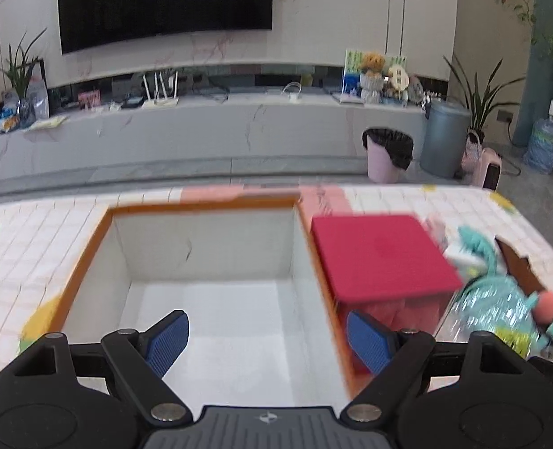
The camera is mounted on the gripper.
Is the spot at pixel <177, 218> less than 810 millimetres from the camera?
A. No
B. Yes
B. Yes
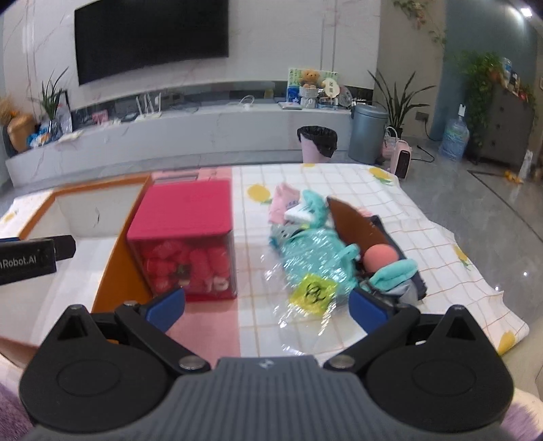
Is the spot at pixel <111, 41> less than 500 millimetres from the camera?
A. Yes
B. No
B. No
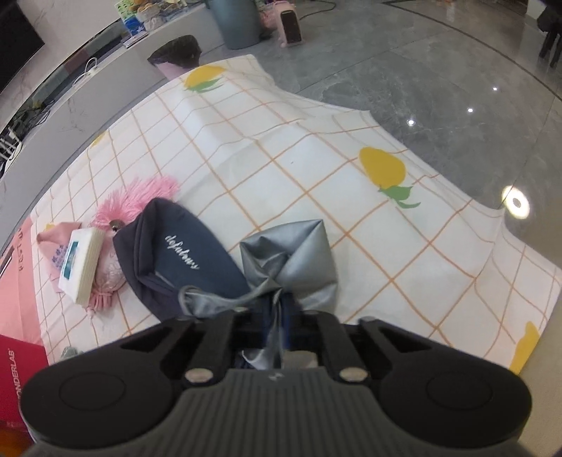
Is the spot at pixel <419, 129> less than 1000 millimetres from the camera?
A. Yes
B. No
A. Yes
